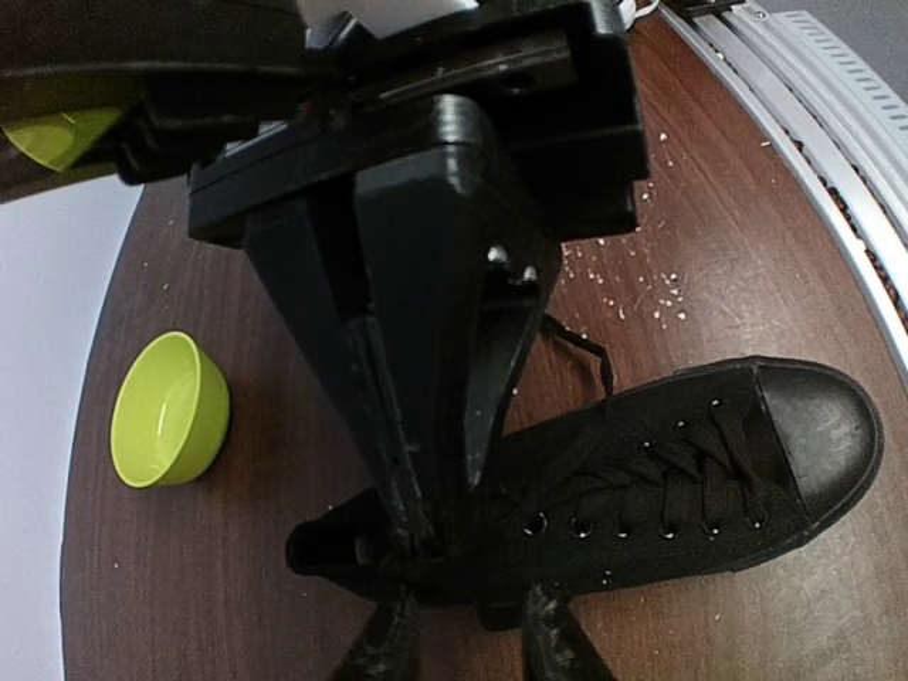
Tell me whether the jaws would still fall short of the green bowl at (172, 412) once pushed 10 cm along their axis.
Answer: yes
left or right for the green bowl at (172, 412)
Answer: Hmm, left.
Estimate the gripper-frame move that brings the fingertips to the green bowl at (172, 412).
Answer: You'd move 23.3 cm left, 8.7 cm down and 21.1 cm forward.
